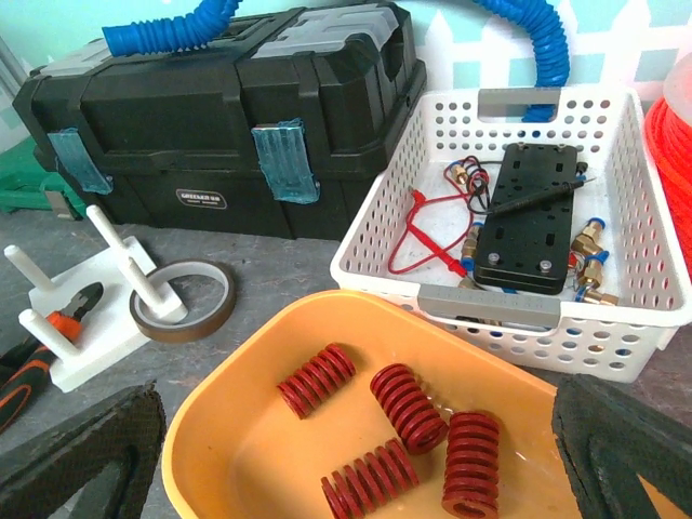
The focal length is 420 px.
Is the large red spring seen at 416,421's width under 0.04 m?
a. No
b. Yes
b. Yes
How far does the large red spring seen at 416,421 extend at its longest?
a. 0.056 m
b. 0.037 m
a. 0.056 m
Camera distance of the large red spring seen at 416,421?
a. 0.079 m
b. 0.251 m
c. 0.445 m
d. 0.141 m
b. 0.251 m
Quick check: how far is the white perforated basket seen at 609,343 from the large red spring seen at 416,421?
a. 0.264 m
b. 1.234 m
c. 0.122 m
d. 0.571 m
c. 0.122 m
